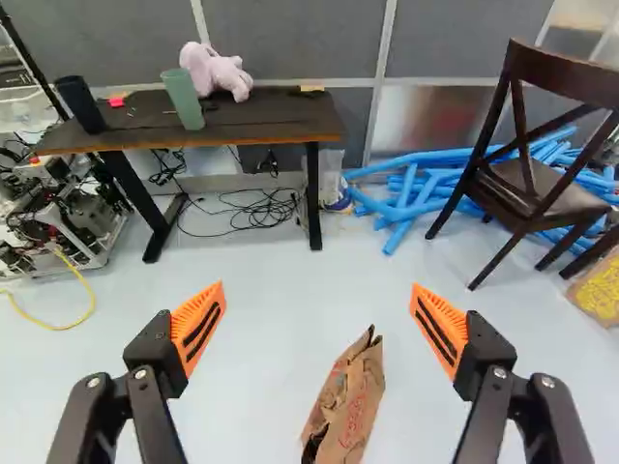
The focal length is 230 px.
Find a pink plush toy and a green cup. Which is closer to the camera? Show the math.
Pink plush toy: at (216, 72), depth ≈ 96.4 cm
Green cup: at (183, 98), depth ≈ 72.6 cm
Compare the depths: 72.6 < 96.4
Answer: green cup
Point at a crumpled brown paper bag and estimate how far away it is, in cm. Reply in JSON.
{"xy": [349, 406], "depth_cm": 59.0}
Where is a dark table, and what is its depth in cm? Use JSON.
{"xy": [242, 129], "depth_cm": 83.1}
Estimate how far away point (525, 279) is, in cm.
116.6
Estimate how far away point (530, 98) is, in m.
1.389
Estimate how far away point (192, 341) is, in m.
0.131
